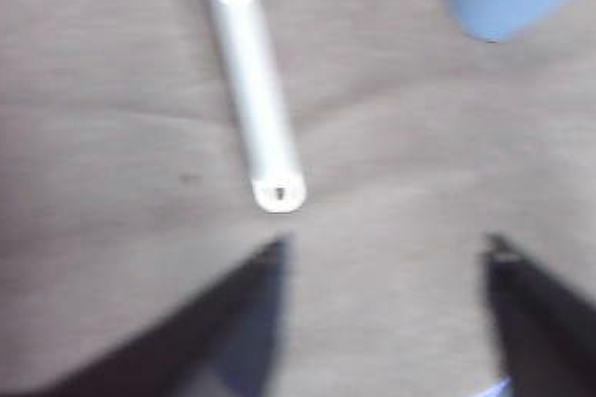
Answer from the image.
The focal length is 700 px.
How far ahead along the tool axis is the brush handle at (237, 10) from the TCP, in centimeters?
Roughly 25.2cm

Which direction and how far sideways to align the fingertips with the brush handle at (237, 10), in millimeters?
Left 79mm

